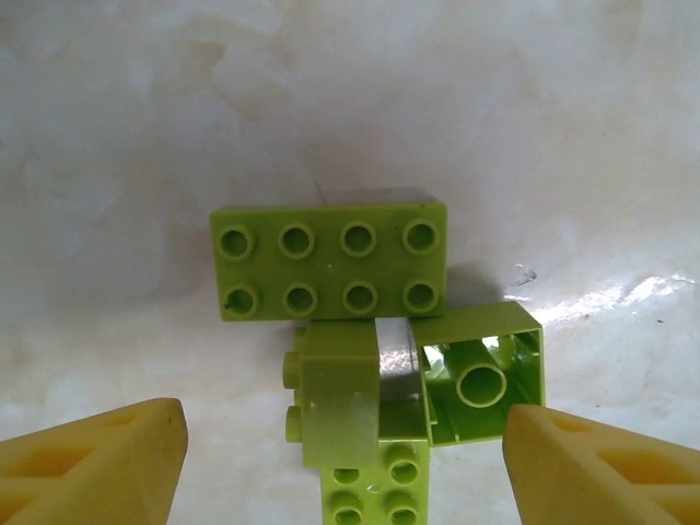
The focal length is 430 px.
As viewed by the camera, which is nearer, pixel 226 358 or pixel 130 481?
pixel 130 481

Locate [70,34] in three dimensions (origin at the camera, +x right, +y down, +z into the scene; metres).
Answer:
(-0.072, -0.061, 0.113)

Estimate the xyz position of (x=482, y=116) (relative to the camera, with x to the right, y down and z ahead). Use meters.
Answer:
(0.038, -0.040, 0.116)

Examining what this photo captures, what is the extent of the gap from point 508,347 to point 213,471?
0.350 ft

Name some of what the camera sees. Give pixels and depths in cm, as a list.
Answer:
- overturned brick (481, 377): 11.5 cm
- loose lime green legos (339, 383): 10.2 cm
- long brick (328, 263): 11.5 cm

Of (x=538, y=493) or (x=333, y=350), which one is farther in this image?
(x=333, y=350)

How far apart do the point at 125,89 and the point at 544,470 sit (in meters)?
0.13

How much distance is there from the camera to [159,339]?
0.14 m

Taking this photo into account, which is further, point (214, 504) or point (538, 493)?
point (214, 504)

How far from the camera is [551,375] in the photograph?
0.14 metres

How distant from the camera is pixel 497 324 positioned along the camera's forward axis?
11.2cm

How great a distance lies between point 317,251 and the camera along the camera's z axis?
0.12 metres

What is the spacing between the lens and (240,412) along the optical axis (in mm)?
141

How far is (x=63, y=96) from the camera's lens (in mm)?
117

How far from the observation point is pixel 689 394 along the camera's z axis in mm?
135

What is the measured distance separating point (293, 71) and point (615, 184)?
3.70 inches

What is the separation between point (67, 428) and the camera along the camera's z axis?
75mm

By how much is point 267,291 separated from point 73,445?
5.8 cm
